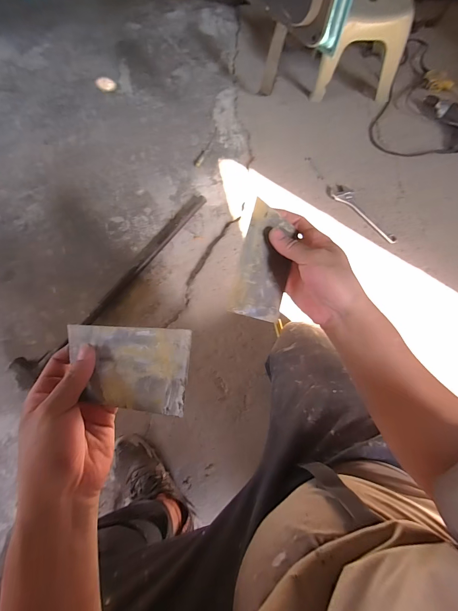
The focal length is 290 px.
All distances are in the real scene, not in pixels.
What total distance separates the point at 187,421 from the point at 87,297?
531 millimetres

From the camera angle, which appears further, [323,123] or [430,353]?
[323,123]

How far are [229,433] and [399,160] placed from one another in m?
1.17

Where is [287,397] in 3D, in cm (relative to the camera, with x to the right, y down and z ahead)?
(12.0, 18.7, 63.0)

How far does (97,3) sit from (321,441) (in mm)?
2333

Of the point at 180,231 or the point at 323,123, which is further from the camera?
the point at 323,123

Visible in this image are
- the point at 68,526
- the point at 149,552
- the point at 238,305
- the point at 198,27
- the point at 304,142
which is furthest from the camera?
the point at 198,27

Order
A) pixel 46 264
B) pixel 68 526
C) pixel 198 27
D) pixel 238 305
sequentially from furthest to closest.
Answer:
1. pixel 198 27
2. pixel 46 264
3. pixel 238 305
4. pixel 68 526

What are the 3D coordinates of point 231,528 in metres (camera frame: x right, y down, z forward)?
(0.002, 0.319, 0.451)

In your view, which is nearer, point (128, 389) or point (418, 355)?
point (128, 389)

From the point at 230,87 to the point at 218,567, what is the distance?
5.315ft

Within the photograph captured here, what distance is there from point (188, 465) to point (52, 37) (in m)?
2.05

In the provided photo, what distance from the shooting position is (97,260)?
1.02 meters

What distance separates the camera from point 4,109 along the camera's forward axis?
4.042 feet

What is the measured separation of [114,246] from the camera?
1036 millimetres

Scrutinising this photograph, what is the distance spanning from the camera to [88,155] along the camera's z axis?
114.4 cm

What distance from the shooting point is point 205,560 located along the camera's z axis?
1.361 ft

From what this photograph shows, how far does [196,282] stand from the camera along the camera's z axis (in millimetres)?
973

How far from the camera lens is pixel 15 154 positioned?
1156 millimetres

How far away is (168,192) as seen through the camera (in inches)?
43.81

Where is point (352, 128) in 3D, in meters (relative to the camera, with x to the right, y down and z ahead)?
(0.508, -0.742, 1.161)

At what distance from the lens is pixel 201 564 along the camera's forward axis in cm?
41.1

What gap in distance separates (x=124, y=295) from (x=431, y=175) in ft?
3.96
